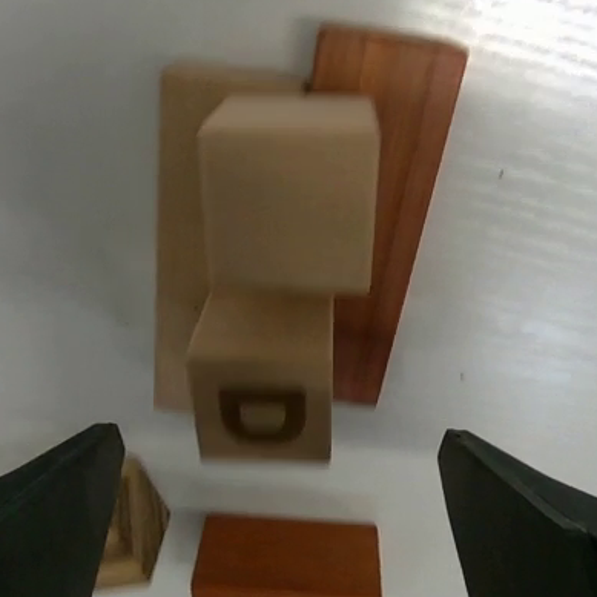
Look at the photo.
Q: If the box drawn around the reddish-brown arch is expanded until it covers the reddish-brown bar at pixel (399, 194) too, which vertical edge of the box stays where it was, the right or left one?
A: left
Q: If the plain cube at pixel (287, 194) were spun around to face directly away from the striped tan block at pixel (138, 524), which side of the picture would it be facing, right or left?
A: right
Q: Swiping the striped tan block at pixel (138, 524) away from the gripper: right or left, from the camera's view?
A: left
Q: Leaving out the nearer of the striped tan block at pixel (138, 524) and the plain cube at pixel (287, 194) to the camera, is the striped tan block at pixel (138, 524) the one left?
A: yes
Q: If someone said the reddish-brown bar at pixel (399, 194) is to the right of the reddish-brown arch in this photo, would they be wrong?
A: no
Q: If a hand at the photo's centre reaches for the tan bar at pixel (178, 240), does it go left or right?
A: left
